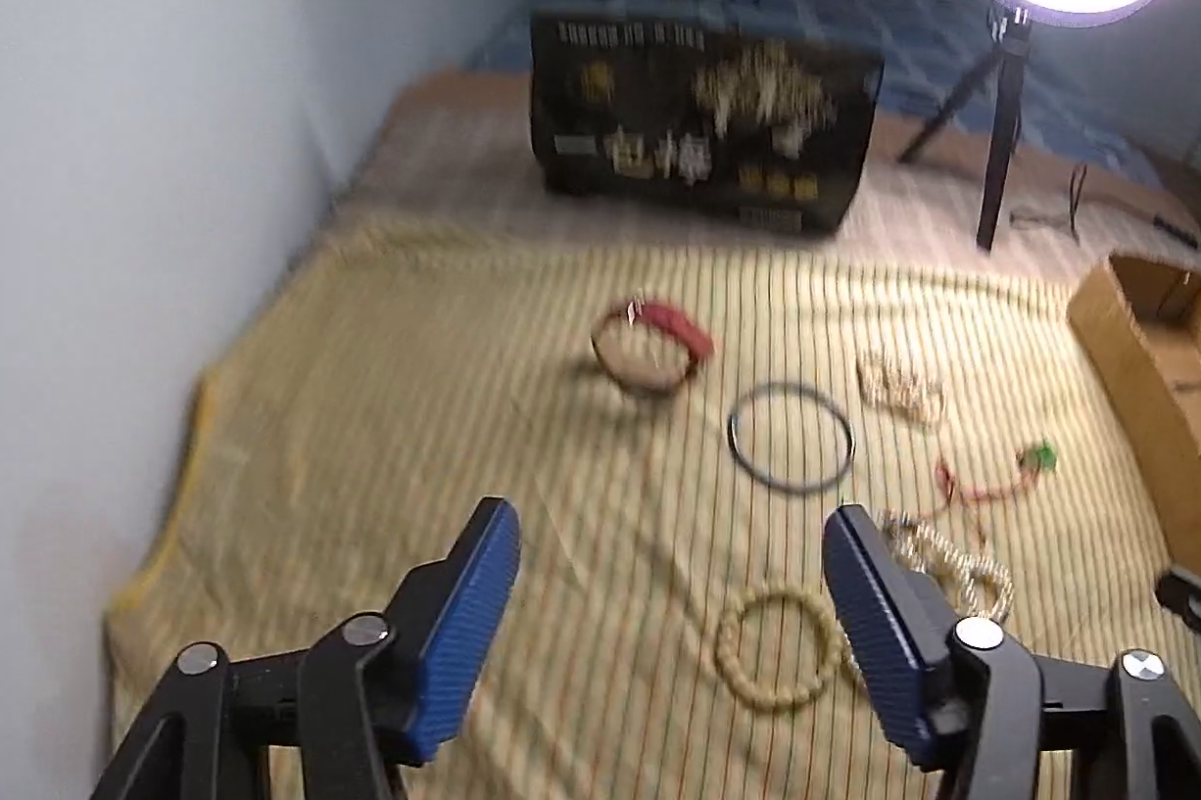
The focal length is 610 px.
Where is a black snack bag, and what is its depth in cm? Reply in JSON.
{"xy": [654, 109], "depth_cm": 38.9}
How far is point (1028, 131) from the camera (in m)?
0.670
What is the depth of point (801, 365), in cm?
35.5
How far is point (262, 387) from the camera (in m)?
0.303
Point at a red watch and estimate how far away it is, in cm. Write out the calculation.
Location: (649, 365)
Opposite edges: (611, 308), (686, 383)
Apparent span = sqrt((686 - 611)^2 + (383 - 308)^2) = 106 px
True span ≈ 5.8 cm
Depth = focal length * true span / apparent span = 610 * 5.8 / 106 = 33.4 cm
